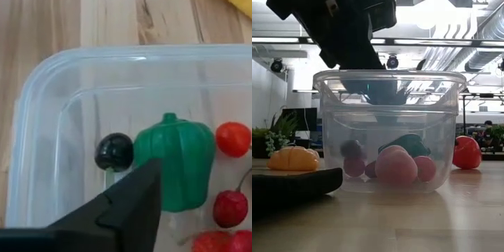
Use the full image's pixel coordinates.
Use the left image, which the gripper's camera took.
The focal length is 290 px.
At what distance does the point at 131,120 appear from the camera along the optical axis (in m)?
0.210

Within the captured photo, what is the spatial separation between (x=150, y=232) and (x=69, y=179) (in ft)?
0.400

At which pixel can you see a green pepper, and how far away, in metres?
[174,163], 0.155 metres

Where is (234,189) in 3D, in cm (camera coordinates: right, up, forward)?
(7.4, -4.4, 18.9)

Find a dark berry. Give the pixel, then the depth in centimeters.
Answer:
(114, 149), 18.3 centimeters

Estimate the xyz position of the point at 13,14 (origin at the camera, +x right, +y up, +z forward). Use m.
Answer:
(-0.084, 0.086, 0.244)

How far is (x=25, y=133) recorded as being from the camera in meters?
0.120

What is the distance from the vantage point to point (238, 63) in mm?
129

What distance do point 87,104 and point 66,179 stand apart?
0.054 m

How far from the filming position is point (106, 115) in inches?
8.37

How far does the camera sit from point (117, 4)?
0.244 metres

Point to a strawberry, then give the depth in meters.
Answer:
(212, 251), 0.160 meters

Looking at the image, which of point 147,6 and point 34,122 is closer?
point 34,122

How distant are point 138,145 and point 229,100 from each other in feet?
0.292

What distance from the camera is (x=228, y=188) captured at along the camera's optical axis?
7.46 inches

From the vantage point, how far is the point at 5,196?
0.652ft

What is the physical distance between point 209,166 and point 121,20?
0.142 metres

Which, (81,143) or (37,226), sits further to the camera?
(81,143)

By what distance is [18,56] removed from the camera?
23.1cm

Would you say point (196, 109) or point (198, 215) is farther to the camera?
point (196, 109)

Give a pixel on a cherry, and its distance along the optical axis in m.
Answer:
(231, 208), 0.169 m
